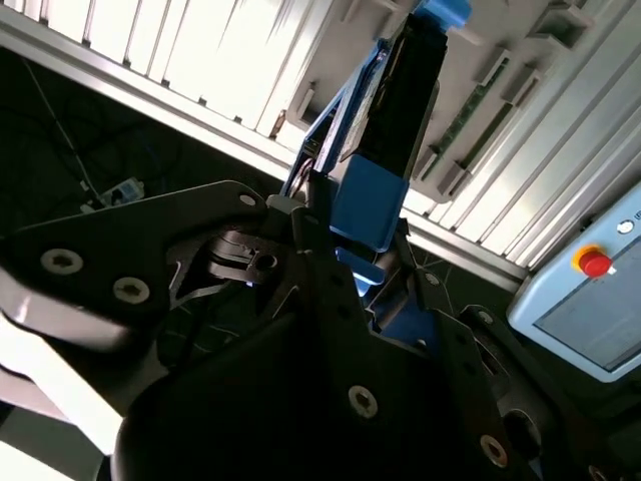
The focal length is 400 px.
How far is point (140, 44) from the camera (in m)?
0.381
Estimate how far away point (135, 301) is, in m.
0.067
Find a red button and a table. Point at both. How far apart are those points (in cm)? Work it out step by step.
Red button: pixel (595, 263), depth ≈ 43.7 cm
Table: pixel (200, 60), depth ≈ 38.8 cm
Difference across the image ≈ 47.1 cm
Depth difference = 43.7 - 38.8 = 4.9 cm
Distance = √(difference across the image² + depth difference²) = √(47.1² + 4.9²) = 47.4 cm
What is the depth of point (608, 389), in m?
1.793
